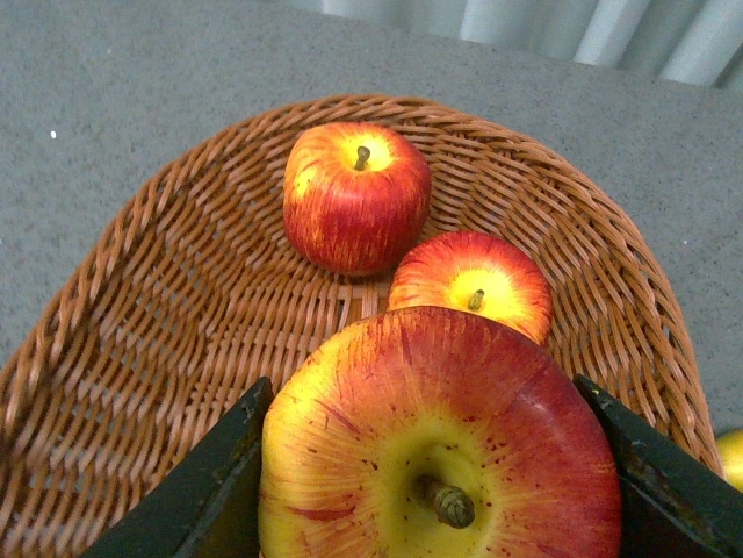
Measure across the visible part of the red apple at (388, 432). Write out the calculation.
Physical size ≈ 5.8 cm
Opposite edges: (264, 432), (603, 432)
Apparent size = 603 - 264 = 339 px
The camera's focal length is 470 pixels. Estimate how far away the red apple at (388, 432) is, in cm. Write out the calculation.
Depth = focal length * physical size / apparent size = 470 * 5.8 / 339 = 8.0 cm
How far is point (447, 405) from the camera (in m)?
0.076
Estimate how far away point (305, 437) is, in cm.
7.5
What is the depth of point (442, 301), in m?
0.174
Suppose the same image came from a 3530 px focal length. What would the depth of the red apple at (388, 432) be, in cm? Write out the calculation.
Depth = focal length * physical size / apparent size = 3530 * 5.8 / 339 = 60.4 cm
